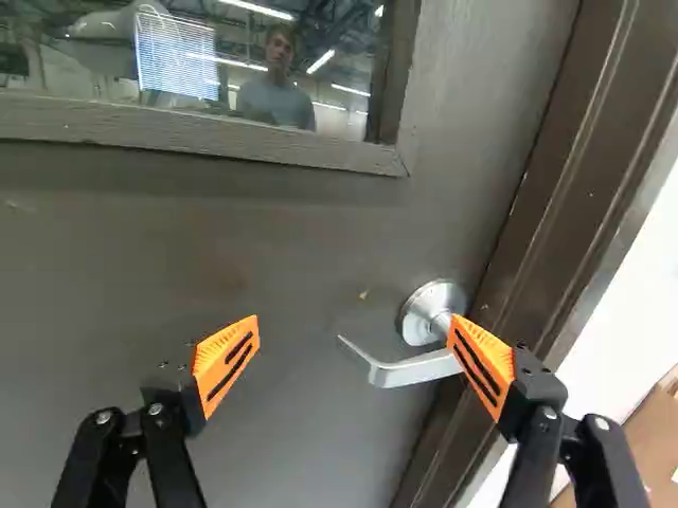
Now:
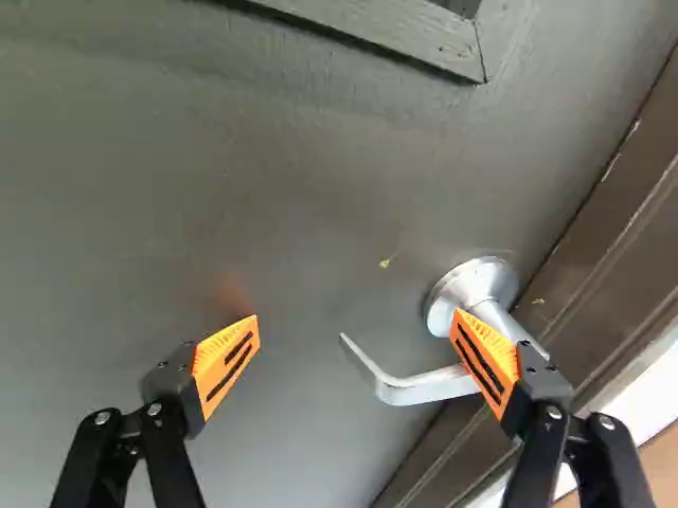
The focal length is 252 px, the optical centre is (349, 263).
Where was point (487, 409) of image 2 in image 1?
[465, 400]
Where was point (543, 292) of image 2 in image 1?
[487, 299]
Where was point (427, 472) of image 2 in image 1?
[428, 470]
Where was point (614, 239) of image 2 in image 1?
[525, 255]
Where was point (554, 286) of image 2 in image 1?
[494, 293]
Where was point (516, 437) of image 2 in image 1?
on the gripper
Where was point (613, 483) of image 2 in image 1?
on the gripper
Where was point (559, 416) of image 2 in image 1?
on the gripper
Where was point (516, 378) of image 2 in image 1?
moved
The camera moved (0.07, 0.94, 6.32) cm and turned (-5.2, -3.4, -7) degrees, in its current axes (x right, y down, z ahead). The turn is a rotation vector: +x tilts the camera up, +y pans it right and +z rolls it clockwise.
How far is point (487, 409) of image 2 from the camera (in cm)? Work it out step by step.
Same point in image 1: (465, 400)
Lens distortion: small
Without the rotation = (465, 400) rotated by (5.2, 3.4, 7) degrees = (462, 388)
Shift in x = 462 − 487 = -25 px
Pixels from centre = 462 − 349 = 113 px
Depth = (focal length × move right − pixels from centre × move ahead) / shift = (252 × 0.07 − 113 × 6.32) / (-25) = (17.64 − 714.16) / (-25) = -696.52 / (-25) = 27.9 cm
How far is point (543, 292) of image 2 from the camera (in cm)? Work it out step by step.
Same point in image 1: (487, 299)
Lens distortion: small
Without the rotation = (487, 299) rotated by (5.2, 3.4, 7) degrees = (501, 295)
Shift in x = 501 − 543 = -42 px
Pixels from centre = 501 − 349 = 152 px
Depth = (focal length × move right − pixels from centre × move ahead) / shift = (252 × 0.07 − 152 × 6.32) / (-42) = (17.64 − 960.64) / (-42) = -943 / (-42) = 22.5 cm
